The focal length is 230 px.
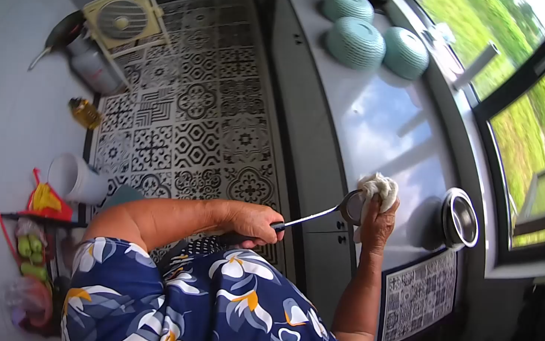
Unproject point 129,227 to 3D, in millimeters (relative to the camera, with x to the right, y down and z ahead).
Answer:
(-197, 84, 268)

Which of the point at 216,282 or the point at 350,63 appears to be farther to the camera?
the point at 350,63

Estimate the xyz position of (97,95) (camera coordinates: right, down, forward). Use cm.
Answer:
(-152.4, -66.5, 151.1)

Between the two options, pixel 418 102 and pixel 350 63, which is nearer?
pixel 350 63

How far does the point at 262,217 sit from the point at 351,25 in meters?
0.78

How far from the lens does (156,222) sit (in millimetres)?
298

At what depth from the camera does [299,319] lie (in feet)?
0.78

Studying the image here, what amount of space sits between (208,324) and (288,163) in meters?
1.33

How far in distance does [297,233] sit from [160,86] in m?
1.48

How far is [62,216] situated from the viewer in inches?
31.00

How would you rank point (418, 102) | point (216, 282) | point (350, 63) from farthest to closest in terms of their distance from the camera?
point (418, 102)
point (350, 63)
point (216, 282)

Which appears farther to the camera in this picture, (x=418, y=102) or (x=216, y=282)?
(x=418, y=102)

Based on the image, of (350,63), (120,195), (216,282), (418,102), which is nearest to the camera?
(216,282)

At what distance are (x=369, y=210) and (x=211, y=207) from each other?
0.31 m

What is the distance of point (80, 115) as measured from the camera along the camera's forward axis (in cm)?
122.2

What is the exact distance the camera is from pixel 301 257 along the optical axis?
1.31m

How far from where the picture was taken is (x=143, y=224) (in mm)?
285

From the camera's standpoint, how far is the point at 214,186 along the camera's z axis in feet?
4.63

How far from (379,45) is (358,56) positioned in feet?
0.37

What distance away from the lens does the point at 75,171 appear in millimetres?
936

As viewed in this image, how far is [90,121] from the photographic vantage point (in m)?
1.32

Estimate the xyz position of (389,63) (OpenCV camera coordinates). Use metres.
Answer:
(0.506, -0.431, 0.794)

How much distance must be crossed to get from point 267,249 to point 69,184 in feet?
4.12
